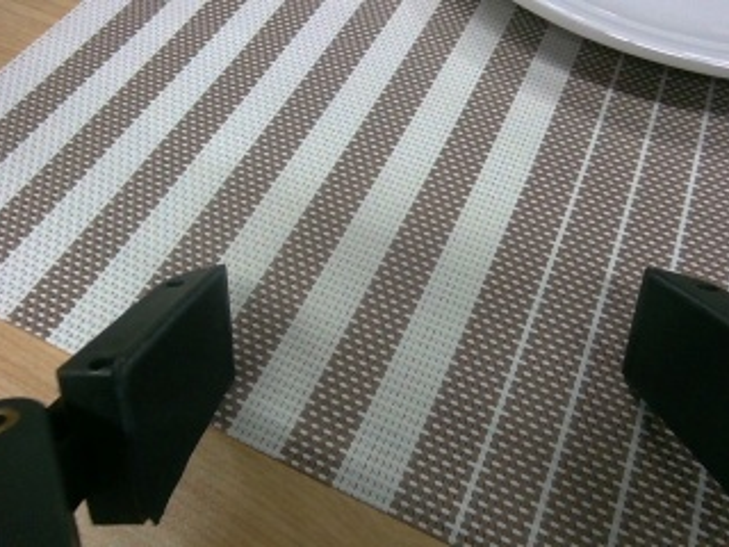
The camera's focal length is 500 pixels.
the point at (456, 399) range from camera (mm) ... 97
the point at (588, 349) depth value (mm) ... 101
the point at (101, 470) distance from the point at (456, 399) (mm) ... 62
